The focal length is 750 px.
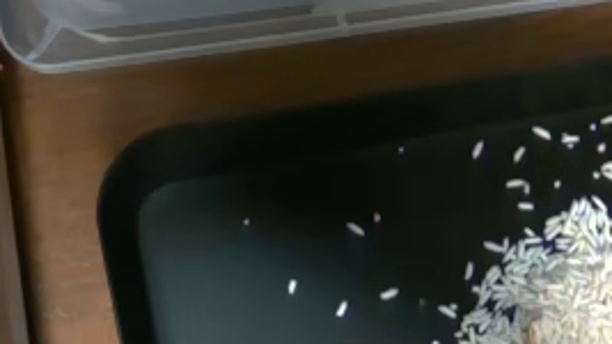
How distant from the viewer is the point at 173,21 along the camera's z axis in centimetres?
26.3

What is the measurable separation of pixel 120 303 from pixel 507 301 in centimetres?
13.3

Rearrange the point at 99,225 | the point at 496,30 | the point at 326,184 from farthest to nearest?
the point at 496,30 → the point at 326,184 → the point at 99,225

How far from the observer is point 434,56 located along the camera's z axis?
0.280 m

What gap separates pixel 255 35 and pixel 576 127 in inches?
4.67

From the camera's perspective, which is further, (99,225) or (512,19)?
(512,19)

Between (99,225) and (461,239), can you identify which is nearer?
(99,225)

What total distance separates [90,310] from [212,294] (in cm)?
4.2

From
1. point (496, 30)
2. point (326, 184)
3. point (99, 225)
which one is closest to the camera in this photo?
point (99, 225)

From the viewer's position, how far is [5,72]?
0.828ft

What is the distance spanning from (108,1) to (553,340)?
0.188 meters

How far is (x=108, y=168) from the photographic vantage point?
0.245 metres

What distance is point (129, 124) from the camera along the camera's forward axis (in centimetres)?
25.6

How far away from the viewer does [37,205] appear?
24.6 cm

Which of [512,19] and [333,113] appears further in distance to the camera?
[512,19]

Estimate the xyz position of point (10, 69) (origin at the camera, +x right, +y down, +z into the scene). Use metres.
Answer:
(-0.103, -0.036, 0.253)

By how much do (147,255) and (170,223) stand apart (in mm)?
13

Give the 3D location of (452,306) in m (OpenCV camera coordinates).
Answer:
(0.050, 0.046, 0.262)

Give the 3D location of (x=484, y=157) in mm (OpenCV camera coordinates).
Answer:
(61, -4, 274)

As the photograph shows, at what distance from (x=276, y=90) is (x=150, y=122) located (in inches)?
1.80

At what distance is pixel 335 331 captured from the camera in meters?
0.253

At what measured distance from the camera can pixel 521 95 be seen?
0.277 metres

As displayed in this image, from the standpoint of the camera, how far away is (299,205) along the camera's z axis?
260 millimetres
